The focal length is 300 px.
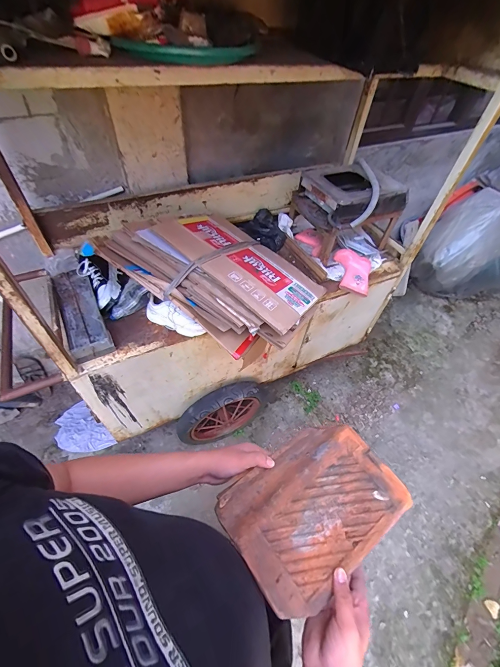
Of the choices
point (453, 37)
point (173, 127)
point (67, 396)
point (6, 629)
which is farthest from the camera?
point (67, 396)

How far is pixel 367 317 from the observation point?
5.129 ft

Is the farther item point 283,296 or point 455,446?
point 455,446

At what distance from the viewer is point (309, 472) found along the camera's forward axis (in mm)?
522

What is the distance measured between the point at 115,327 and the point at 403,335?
1.992 meters

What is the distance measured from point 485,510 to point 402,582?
615 mm

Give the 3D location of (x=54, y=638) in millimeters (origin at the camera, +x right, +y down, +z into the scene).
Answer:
(-124, 194, 188)

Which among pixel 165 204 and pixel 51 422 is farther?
pixel 51 422

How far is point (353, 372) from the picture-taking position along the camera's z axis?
199.2 centimetres

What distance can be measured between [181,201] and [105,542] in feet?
4.312

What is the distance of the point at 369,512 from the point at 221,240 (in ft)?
3.127

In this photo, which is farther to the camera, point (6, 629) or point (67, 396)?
point (67, 396)

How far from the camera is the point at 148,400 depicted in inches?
47.57

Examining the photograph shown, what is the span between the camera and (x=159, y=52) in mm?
684

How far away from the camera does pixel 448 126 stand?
204.0 cm

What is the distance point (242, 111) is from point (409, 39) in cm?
71.8

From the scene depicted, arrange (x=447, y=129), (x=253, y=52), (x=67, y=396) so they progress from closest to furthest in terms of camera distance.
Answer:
(x=253, y=52), (x=67, y=396), (x=447, y=129)

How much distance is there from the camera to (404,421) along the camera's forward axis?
1.784 meters

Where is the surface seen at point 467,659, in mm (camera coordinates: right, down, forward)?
(908, 1358, 1231)

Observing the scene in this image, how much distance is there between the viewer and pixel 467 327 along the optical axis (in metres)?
2.289

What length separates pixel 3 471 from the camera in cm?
27.2

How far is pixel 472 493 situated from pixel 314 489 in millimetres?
1616

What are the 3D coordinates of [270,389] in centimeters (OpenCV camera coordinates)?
(12.4, 33.7, 179.5)
